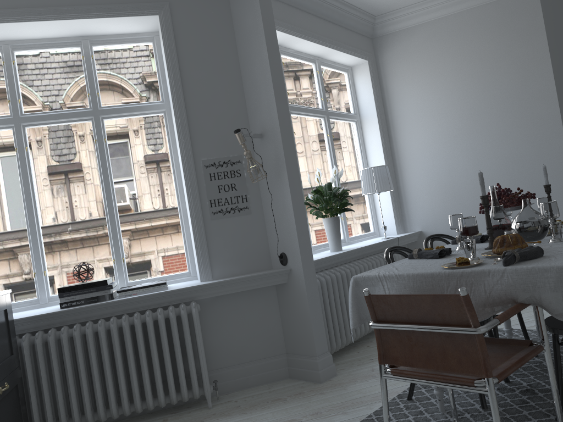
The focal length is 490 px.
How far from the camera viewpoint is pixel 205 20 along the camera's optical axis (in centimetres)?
374

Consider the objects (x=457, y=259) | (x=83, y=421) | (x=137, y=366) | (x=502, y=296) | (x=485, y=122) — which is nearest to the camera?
(x=502, y=296)

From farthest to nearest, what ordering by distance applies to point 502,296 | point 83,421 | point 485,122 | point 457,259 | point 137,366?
point 485,122 → point 137,366 → point 83,421 → point 457,259 → point 502,296

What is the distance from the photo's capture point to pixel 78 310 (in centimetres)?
325

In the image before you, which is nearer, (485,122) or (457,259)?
(457,259)

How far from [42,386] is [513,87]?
16.7 ft

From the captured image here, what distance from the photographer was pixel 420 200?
561cm

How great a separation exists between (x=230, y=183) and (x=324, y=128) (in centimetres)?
183

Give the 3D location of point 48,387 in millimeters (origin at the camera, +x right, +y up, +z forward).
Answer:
(-1522, -1152, 3187)

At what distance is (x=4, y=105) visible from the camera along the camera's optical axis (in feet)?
12.1

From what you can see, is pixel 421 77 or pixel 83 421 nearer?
pixel 83 421

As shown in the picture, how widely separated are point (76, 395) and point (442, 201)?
13.6ft

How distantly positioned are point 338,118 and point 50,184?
3.04 m

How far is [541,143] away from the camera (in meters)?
5.09

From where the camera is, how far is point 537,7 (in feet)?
16.6

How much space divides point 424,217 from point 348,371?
2.54 meters

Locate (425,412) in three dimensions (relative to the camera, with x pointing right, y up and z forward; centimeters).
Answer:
(80, -112, 270)

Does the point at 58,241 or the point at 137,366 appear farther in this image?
the point at 58,241

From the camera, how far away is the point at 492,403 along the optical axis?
1725 millimetres

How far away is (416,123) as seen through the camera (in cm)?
560

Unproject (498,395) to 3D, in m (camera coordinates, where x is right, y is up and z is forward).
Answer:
(1.23, -1.05, 2.77)

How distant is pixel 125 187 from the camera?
3864 mm

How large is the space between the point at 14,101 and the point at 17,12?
644mm
